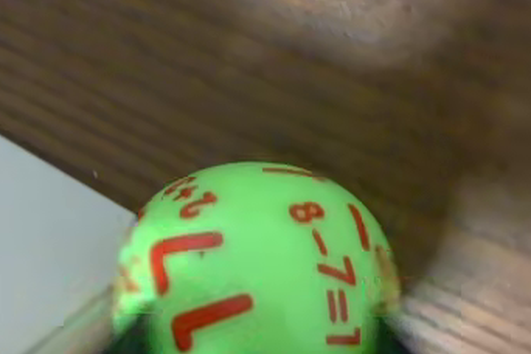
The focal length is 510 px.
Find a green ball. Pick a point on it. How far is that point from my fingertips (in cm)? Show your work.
Where the fingertips would meet: at (256, 341), depth ≈ 9.5 cm
Green ball: at (261, 298), depth ≈ 8.0 cm
Forward = object depth − fingertip depth = 8.0 − 9.5 = -1.5 cm
Right of the fingertips ≈ 0.1 cm
Down from the fingertips ≈ -1.2 cm
Distance = √(forward² + right² + down²) = √((-1.5)² + 0.1² + (-1.2)²) = 1.9 cm
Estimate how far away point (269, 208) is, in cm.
8.9
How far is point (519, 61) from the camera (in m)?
0.109
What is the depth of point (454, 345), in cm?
12.8
